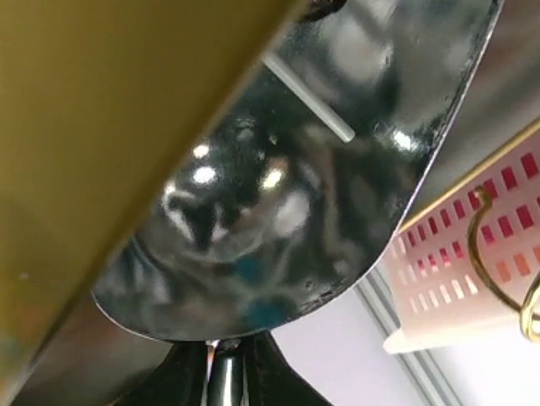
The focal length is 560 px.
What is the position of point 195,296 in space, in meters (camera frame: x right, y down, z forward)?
(-0.016, 0.020, 0.114)

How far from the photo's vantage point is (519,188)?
186mm

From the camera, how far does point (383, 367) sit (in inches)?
27.99

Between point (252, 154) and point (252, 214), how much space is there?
1.2cm

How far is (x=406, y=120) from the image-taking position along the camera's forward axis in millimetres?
122

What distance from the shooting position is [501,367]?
60.1 cm

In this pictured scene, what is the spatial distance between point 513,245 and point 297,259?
0.104m

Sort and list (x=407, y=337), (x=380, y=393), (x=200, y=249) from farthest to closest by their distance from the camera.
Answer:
(x=380, y=393) → (x=407, y=337) → (x=200, y=249)

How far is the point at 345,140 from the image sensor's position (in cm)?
12.0

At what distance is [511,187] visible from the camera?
0.190 m

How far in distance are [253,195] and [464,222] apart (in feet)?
0.417

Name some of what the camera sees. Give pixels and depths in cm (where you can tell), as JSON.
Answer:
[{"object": "bag", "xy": [31, 122]}, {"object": "shiny metal scoop", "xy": [314, 164], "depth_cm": 12.0}]

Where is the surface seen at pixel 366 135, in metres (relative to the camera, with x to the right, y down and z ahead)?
(0.020, -0.014, 0.120)

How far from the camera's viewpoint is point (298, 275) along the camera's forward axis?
121 millimetres

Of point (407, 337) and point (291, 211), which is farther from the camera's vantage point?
point (407, 337)

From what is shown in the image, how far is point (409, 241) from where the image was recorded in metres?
0.260

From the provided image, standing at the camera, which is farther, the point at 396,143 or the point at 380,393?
the point at 380,393
